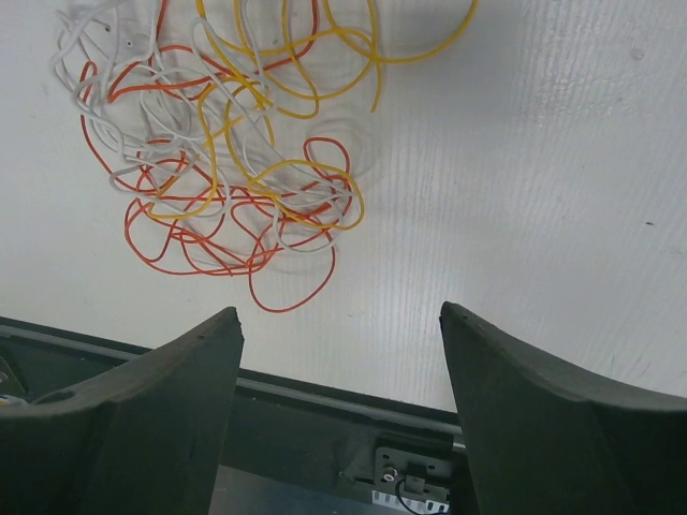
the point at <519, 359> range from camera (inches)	4
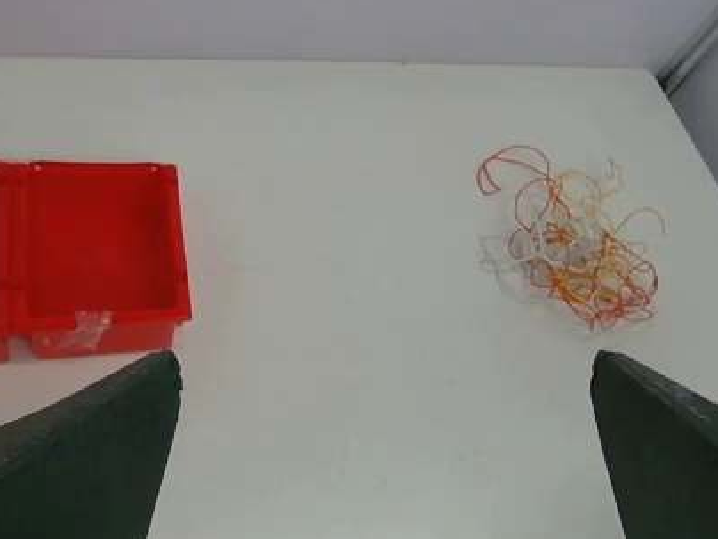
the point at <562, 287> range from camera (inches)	29
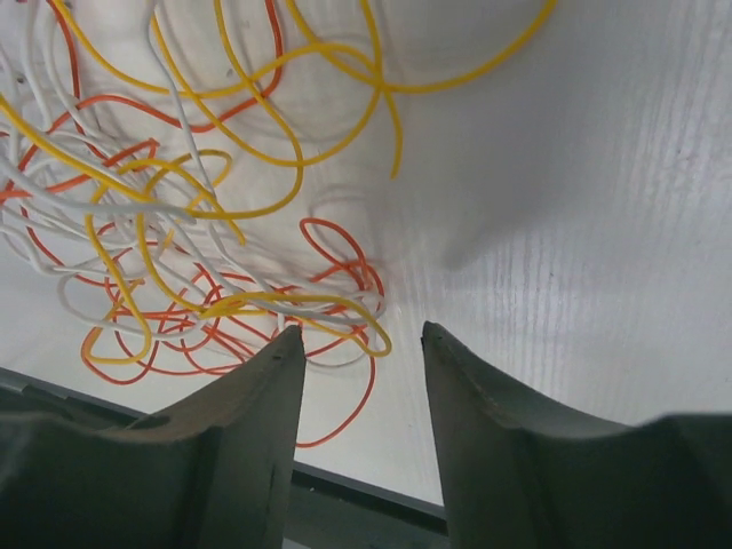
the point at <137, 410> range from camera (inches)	15
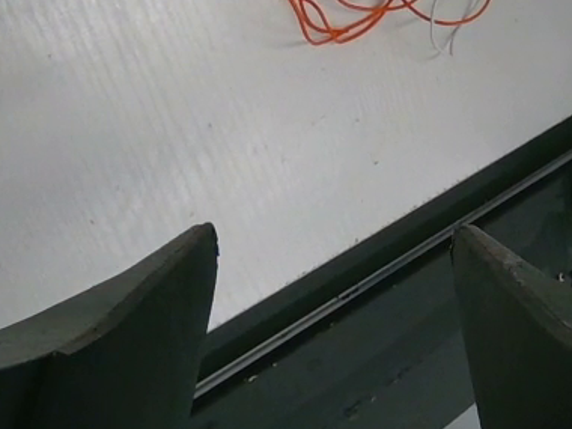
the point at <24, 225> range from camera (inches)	10
